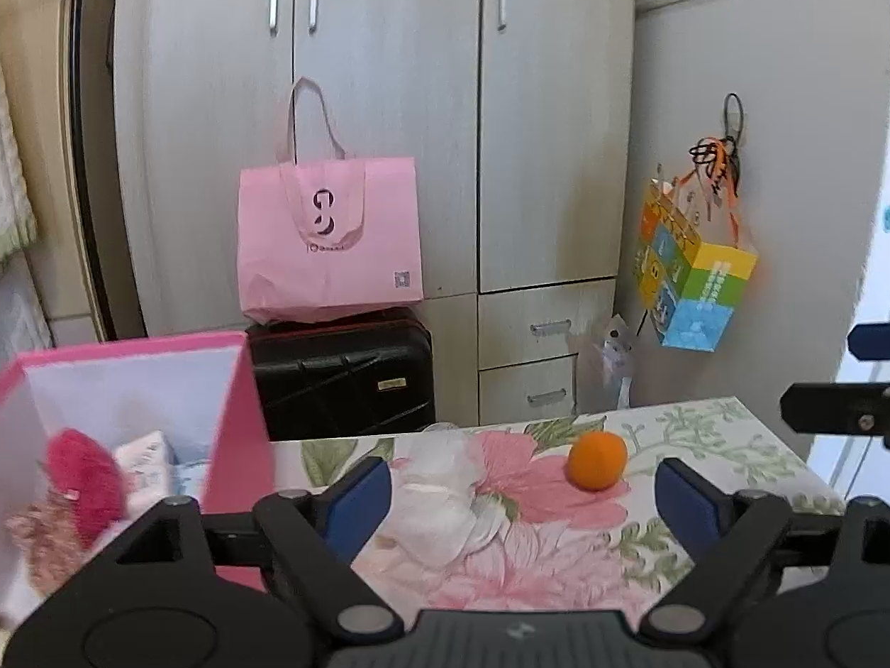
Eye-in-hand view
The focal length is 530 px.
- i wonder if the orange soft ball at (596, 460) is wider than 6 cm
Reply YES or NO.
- NO
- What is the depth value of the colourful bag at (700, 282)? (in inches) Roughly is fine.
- roughly 31 in
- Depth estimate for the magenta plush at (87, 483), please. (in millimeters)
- roughly 216 mm
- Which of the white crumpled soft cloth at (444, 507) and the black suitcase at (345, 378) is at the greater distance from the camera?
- the black suitcase
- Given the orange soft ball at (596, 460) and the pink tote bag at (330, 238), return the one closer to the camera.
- the orange soft ball
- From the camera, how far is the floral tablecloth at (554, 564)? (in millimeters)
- roughly 303 mm
